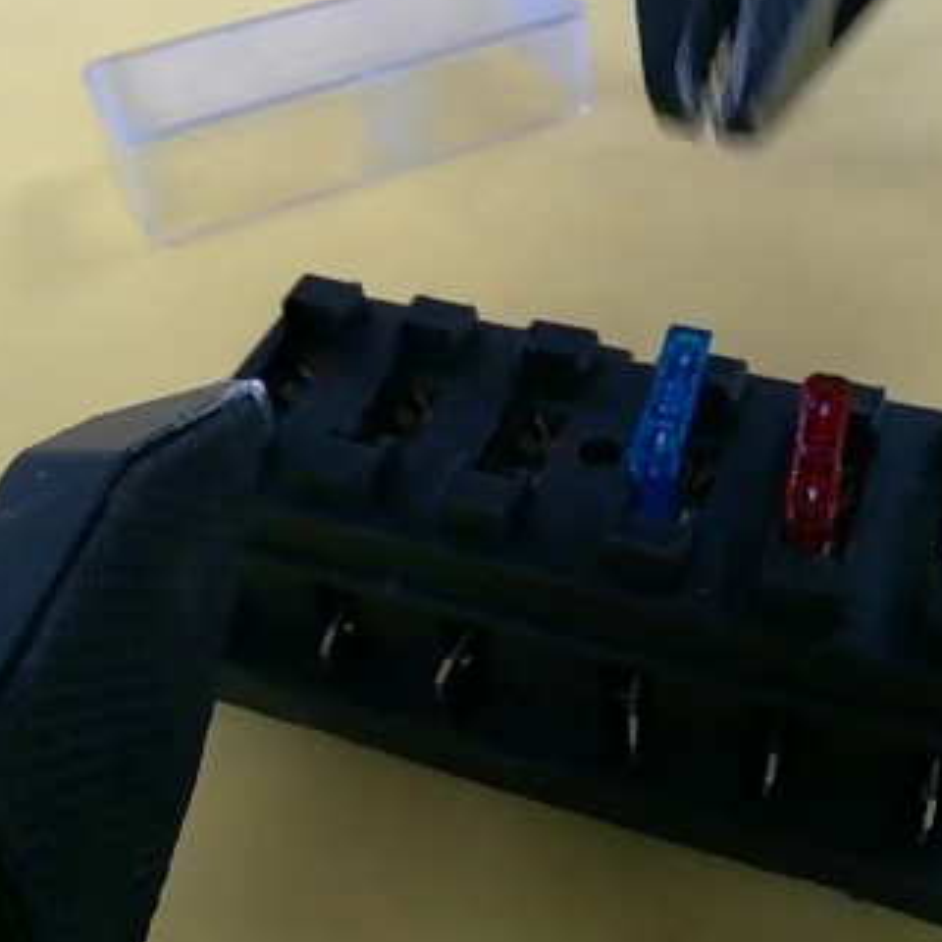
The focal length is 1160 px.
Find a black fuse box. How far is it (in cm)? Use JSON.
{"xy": [834, 690], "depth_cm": 10.7}
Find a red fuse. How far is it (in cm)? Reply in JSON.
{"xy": [816, 484], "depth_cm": 11.3}
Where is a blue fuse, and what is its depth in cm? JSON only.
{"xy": [657, 454], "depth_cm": 11.8}
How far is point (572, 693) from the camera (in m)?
0.115
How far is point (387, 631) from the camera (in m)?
0.119
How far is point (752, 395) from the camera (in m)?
0.130
